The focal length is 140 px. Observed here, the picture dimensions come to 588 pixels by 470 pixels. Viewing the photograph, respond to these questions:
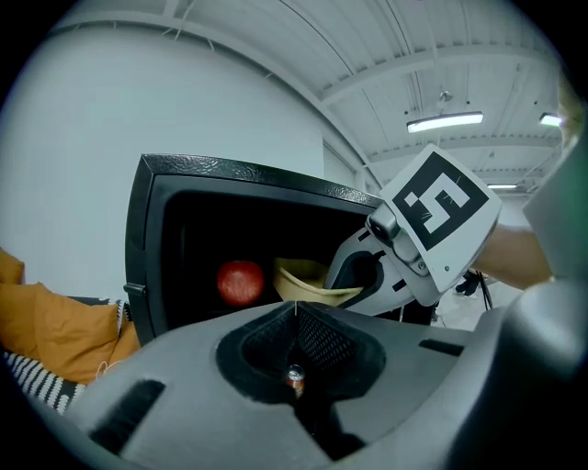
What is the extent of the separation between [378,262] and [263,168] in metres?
0.143

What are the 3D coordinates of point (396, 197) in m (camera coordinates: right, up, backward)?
(0.086, 0.031, -0.099)

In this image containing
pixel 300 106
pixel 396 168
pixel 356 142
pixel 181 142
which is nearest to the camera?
pixel 181 142

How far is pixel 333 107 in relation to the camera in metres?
1.520

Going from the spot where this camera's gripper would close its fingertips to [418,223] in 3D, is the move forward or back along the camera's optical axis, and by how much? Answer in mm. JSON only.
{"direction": "back", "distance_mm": 25}

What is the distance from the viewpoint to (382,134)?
1.893 meters

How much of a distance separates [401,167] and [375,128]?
1574mm

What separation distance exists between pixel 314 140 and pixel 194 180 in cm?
178.4

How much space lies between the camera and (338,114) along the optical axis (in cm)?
163.1

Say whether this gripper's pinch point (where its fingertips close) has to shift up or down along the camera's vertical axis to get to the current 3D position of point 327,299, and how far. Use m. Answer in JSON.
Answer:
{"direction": "down", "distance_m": 0.023}

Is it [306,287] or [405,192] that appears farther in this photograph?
[306,287]

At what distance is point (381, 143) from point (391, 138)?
0.787 feet

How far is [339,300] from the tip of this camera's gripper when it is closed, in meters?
0.072

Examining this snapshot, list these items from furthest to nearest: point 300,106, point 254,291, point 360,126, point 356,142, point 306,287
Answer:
1. point 356,142
2. point 360,126
3. point 300,106
4. point 254,291
5. point 306,287

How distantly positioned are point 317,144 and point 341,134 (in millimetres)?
854

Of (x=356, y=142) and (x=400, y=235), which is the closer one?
(x=400, y=235)

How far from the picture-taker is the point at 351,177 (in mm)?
2703

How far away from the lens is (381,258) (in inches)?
4.85

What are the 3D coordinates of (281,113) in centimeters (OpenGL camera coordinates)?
(-11.7, 117.0, -108.0)

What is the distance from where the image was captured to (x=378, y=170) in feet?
9.726

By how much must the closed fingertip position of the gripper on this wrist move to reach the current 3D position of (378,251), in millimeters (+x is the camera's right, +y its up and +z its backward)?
(80, 35, -20)

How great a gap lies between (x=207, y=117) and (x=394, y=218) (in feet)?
3.609

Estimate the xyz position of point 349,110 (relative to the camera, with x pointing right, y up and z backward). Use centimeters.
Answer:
(81.2, 180.7, -153.1)

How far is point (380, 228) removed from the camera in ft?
0.354

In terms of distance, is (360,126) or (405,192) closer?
(405,192)

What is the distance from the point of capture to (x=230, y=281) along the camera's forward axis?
0.183 metres

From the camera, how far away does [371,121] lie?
1.658m
